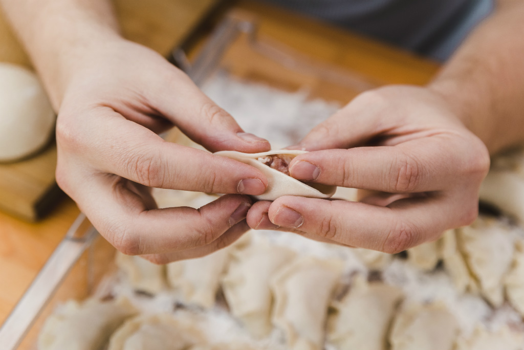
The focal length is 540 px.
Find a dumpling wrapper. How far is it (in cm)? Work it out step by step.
Pixel: (280, 177)
Edges: (216, 152), (328, 197)
Apparent size = √((328 − 216)² + (197 − 152)²) = 121 px
Real size ≈ 5.6 cm
Distance from the camera = focal length × real size / apparent size = 540 × 5.6 / 121 = 25.0 cm
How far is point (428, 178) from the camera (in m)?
0.248
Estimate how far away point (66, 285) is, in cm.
31.0
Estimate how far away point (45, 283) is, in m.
0.301
